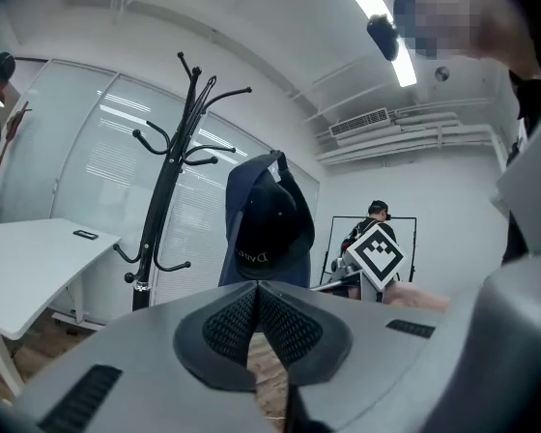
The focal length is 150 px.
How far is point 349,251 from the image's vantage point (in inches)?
7.20

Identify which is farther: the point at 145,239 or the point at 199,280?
the point at 199,280

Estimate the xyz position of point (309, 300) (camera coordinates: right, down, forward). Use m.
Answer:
(0.023, 0.047, 0.076)

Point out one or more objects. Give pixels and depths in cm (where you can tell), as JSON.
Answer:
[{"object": "coat rack", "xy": [164, 203], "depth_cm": 30.8}, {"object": "cap", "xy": [270, 223]}]

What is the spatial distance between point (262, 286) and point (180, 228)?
1.33m

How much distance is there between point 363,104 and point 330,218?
1760mm

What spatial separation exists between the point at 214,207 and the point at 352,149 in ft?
6.51

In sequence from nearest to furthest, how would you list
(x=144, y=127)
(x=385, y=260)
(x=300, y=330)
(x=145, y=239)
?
(x=300, y=330), (x=385, y=260), (x=145, y=239), (x=144, y=127)

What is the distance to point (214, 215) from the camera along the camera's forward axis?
1334 mm

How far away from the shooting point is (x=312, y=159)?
2.19 metres

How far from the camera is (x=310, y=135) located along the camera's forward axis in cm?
216.0

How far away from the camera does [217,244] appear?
4.465 ft

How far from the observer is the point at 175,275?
1127mm

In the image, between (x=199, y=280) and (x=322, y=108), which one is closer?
(x=199, y=280)

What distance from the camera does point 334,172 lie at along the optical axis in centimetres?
237.6

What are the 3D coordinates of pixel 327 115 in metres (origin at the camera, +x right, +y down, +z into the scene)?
(0.916, -1.573, 1.947)

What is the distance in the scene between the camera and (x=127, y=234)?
0.88 metres

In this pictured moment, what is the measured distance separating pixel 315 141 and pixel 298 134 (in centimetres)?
43.9
